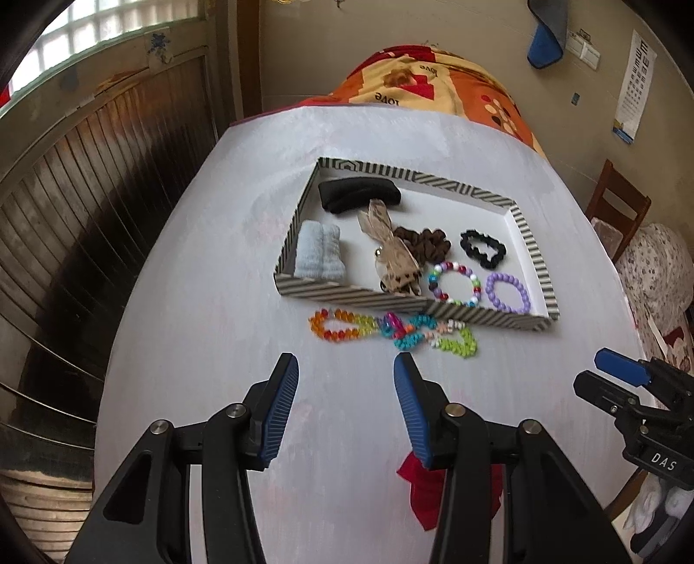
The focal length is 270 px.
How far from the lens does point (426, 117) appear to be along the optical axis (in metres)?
0.427

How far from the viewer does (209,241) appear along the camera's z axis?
0.299m

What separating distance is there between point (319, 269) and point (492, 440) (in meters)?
0.202

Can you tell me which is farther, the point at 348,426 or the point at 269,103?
the point at 269,103

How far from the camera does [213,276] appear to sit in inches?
10.73

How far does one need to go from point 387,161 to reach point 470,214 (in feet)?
0.519

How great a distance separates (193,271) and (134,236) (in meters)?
0.225

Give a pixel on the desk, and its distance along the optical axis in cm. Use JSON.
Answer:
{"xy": [182, 303], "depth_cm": 25.0}

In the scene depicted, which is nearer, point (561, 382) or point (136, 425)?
point (136, 425)

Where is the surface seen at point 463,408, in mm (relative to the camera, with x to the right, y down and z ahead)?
(37, 38, 74)

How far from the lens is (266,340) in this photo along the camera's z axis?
0.790 feet

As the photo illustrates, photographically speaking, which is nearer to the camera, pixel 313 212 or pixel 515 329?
pixel 515 329

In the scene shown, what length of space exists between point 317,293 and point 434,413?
190 mm

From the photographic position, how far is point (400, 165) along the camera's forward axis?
397mm

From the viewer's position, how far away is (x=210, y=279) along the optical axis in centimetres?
27.1

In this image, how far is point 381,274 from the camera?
0.945 feet

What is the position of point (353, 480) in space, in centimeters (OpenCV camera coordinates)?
(0.5, 15.6, 17.9)

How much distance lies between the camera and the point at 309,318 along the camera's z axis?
0.839 feet
